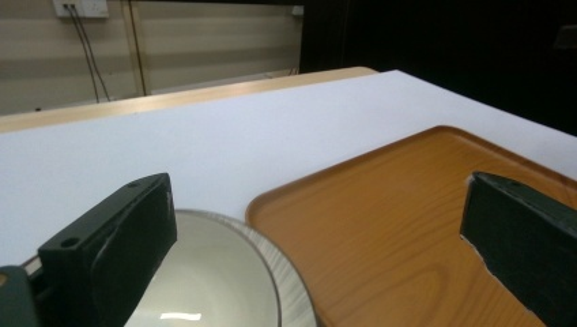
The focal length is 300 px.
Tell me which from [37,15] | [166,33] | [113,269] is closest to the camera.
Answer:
[113,269]

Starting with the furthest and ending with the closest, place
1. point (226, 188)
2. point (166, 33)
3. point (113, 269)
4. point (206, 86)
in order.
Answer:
point (206, 86) > point (166, 33) > point (226, 188) > point (113, 269)

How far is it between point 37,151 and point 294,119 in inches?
11.93

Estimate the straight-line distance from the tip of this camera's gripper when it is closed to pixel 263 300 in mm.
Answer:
64

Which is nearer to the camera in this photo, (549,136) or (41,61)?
(549,136)

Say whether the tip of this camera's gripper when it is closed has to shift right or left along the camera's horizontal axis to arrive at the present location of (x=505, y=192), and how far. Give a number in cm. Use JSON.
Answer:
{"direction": "right", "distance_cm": 4.7}

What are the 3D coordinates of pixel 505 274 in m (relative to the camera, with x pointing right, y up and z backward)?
(0.057, -0.029, -0.076)

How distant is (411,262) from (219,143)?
24.0 centimetres

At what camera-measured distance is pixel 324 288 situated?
211 mm

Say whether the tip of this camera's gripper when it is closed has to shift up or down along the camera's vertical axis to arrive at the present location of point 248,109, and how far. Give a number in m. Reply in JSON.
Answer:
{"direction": "up", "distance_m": 0.087}

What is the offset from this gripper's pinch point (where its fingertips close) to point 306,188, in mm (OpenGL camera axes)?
(9, -19, -188)

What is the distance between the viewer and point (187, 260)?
0.527ft

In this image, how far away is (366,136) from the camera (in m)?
0.417

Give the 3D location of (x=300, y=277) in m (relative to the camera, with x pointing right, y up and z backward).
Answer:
(0.008, -0.071, -0.182)

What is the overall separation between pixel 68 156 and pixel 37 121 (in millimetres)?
140

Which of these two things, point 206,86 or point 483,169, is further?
point 206,86

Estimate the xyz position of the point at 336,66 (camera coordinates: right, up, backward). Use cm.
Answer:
(25.9, 50.8, -154.4)

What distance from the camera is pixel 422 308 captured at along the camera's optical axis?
0.206 meters

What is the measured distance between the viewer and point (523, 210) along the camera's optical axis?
71mm

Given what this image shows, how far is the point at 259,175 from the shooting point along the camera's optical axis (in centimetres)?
31.5

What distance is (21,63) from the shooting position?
1.041m

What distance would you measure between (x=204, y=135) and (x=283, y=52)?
1547mm

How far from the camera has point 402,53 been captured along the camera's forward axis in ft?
4.381

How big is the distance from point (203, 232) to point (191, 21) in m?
1.437

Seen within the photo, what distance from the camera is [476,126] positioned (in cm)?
49.7

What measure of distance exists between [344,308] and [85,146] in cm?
30.9

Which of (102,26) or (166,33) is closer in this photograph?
(102,26)
